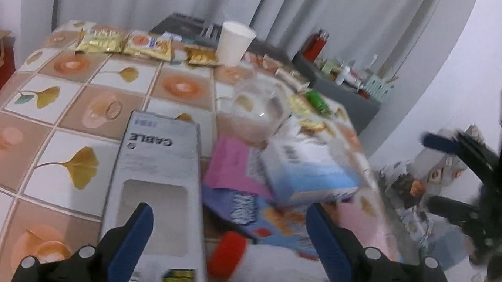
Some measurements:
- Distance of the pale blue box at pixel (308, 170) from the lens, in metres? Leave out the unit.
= 0.245
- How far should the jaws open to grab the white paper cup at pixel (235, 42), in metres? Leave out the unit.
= 0.062
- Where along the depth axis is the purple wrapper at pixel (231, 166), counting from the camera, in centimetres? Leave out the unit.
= 24.4
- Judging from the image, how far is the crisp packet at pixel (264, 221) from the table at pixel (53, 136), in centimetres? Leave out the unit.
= 24.5
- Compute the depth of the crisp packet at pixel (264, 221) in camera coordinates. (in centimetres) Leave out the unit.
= 20.4
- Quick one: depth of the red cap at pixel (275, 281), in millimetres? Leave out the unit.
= 142
